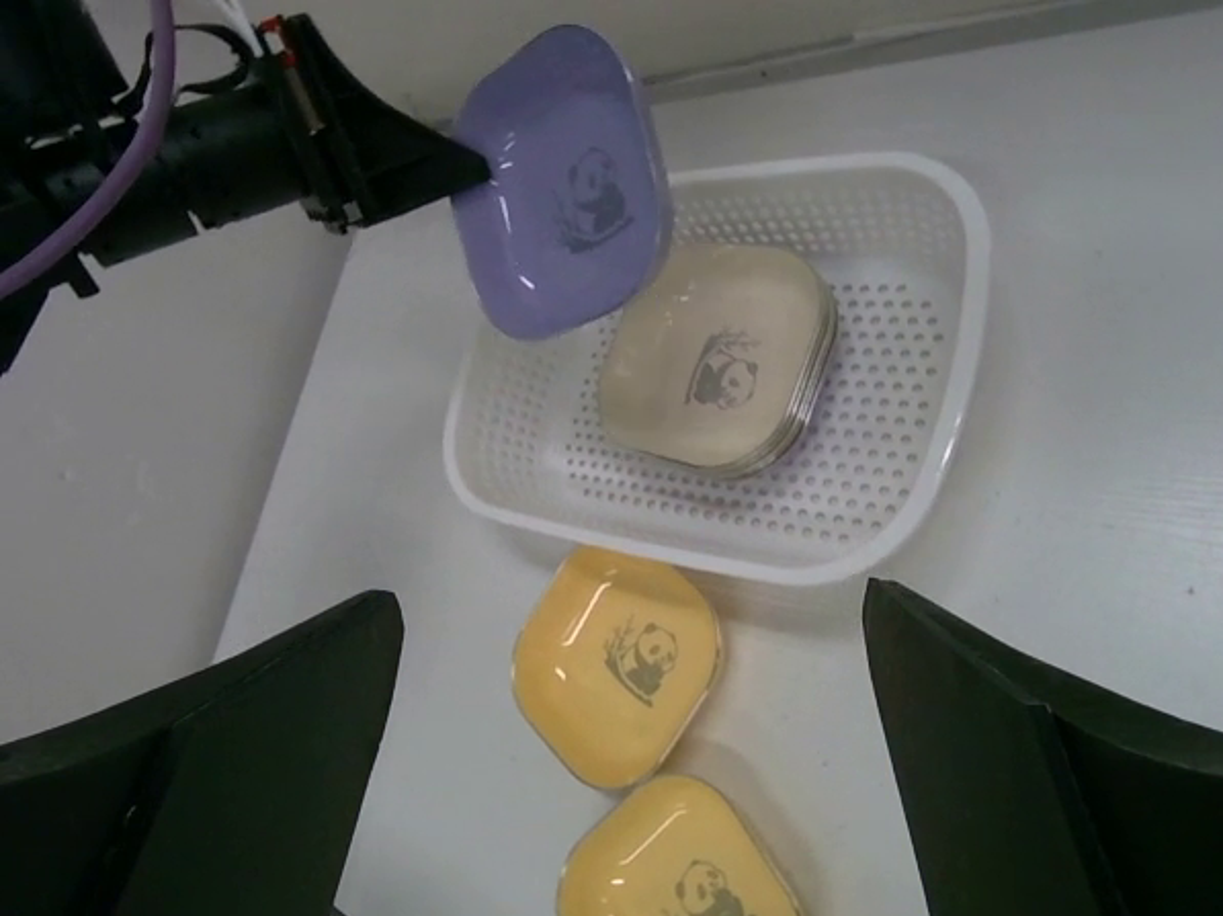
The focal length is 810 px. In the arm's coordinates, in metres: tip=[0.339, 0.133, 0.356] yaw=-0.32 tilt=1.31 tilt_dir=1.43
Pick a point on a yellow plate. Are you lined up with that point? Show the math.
Yellow plate: pixel (670, 896)
Going straight down, the gripper lands at: (1006, 737)
Error right in the image ≈ -0.201 m
Error up in the image ≈ -0.079 m
Image right, in the arm's axes = (cos(yaw), sin(yaw)) = (cos(-0.32), sin(-0.32)) = (0.949, -0.315)
Image up, in the arm's axes = (-sin(yaw), cos(yaw)) = (0.315, 0.949)
Move = error right × image right + error up × image up = -0.201 × (0.949, -0.315) + (-0.079) × (0.315, 0.949) = (-0.216, -0.012) m
Goal = tip + move = (0.339, 0.133) + (-0.216, -0.012) = (0.123, 0.121) m
Length of the move = √((-0.216)² + (-0.012)²) = 0.216 m
Lined up (within 0.02 m)? 0.216 ≥ 0.02, so no
